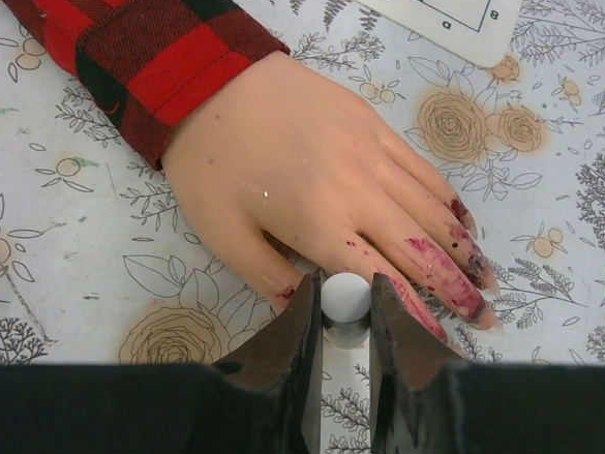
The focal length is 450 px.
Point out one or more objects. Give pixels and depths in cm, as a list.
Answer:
- white-topped brush cap (346,298): 12.7 cm

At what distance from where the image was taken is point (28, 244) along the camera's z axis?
0.181 metres

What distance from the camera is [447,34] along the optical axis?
0.807 feet

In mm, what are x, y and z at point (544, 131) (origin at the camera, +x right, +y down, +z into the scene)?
(136, -54, 239)

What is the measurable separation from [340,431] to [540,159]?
0.174m

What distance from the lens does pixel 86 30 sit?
6.03 inches

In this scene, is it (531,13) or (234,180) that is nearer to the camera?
(234,180)

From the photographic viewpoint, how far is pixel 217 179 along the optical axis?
0.166 meters

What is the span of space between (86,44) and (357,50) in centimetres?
13.2

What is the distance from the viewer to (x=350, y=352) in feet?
0.611

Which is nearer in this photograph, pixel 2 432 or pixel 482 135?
pixel 2 432

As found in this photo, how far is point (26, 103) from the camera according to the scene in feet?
0.648

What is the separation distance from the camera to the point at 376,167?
0.174m

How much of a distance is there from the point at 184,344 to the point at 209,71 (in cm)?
10.2

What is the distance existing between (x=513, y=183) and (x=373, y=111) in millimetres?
94

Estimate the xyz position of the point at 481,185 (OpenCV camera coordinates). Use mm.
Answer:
(92, -21, 222)

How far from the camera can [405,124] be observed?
22.5 cm

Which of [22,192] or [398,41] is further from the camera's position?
[398,41]
